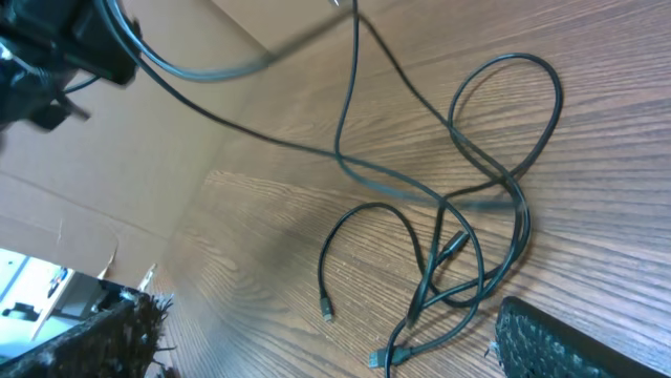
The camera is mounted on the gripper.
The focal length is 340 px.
In gripper coordinates, the offset from the fingertips to the small plug near (x=402, y=352) is 58 mm right, 177 mm down and 134 mm forward.
